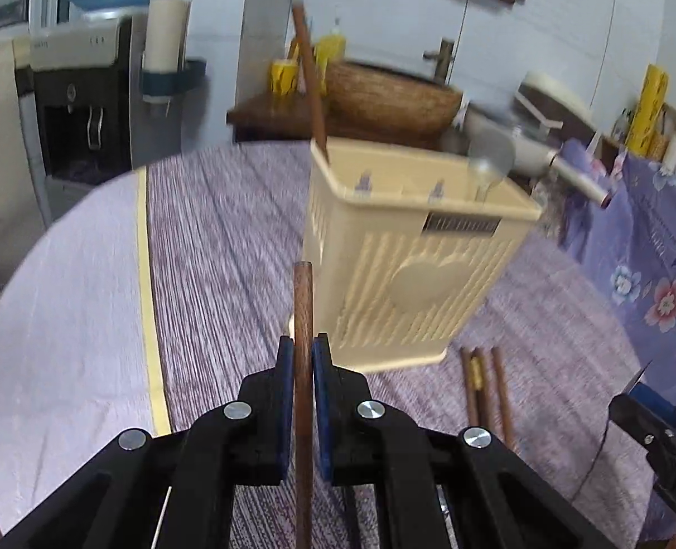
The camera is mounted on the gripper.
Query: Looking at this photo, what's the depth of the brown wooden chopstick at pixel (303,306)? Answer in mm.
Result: 139
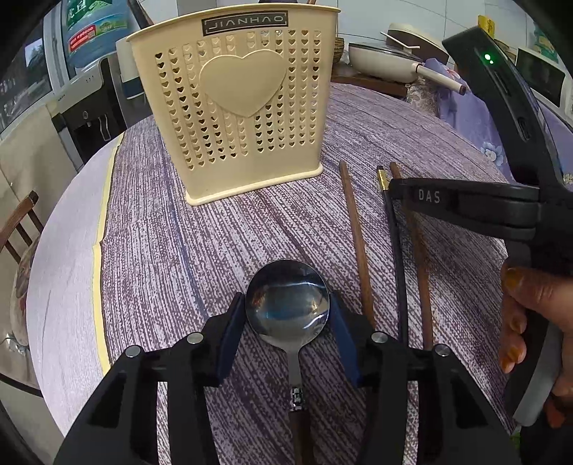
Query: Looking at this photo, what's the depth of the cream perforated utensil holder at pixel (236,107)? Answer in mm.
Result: 128
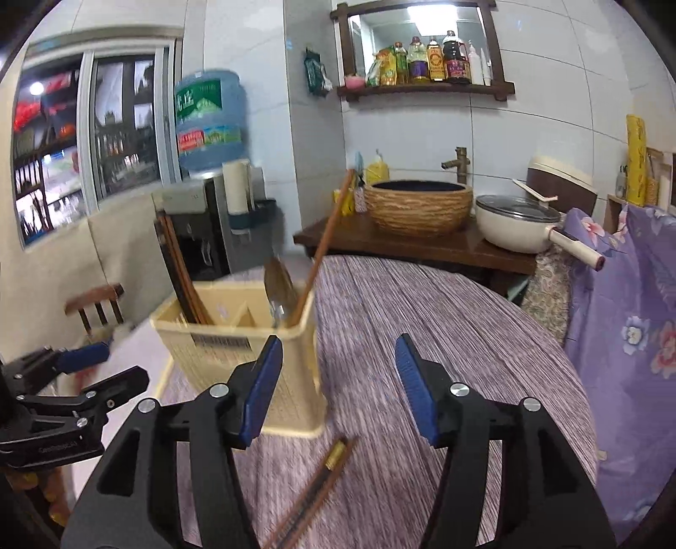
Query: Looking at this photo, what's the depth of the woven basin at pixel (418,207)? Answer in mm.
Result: 698
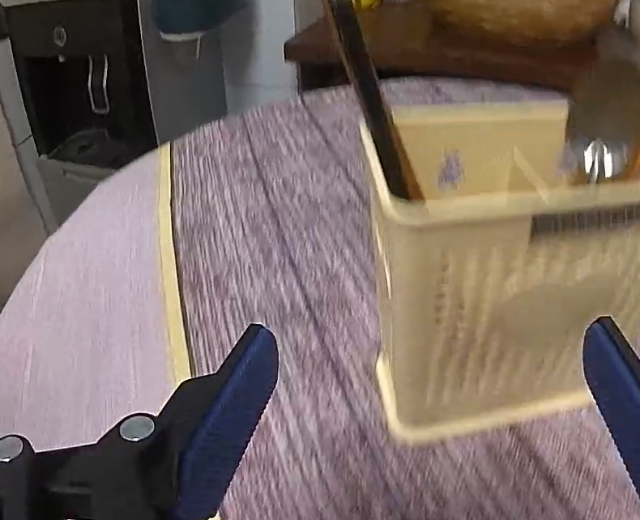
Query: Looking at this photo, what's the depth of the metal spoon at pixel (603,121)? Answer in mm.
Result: 188
